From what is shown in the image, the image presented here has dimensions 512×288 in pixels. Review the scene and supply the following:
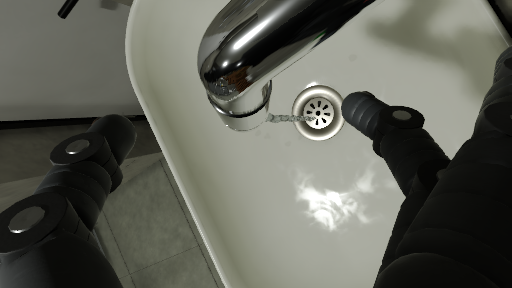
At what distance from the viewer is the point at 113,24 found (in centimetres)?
77.4

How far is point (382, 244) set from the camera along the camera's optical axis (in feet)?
1.172

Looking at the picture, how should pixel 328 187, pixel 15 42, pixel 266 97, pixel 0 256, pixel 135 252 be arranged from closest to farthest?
pixel 0 256 < pixel 266 97 < pixel 328 187 < pixel 15 42 < pixel 135 252

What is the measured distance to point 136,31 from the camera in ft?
1.288

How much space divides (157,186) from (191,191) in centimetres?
137.6

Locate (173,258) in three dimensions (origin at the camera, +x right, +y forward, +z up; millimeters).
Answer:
(-468, 1675, -650)

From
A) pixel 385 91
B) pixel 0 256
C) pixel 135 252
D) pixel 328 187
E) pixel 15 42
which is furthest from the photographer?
pixel 135 252

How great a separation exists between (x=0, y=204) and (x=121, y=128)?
4.331 feet

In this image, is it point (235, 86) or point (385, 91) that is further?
point (385, 91)

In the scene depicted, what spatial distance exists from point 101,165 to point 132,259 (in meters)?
2.006

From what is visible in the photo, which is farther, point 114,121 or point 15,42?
point 15,42

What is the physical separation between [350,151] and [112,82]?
3.068 ft

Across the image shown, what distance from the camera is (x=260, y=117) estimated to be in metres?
0.137

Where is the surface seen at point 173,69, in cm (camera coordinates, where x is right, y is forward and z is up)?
(-12.1, 43.4, 10.9)

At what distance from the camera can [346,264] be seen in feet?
1.232

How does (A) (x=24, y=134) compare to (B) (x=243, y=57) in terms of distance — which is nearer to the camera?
(B) (x=243, y=57)

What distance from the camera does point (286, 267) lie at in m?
0.401

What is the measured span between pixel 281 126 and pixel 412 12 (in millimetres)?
201

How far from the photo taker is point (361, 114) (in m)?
0.122

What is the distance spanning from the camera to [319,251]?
39.7 cm

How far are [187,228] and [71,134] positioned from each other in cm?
75.0

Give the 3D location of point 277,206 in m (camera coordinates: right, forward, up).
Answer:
(0.031, 0.420, -0.089)

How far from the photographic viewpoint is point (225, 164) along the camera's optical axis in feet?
1.394
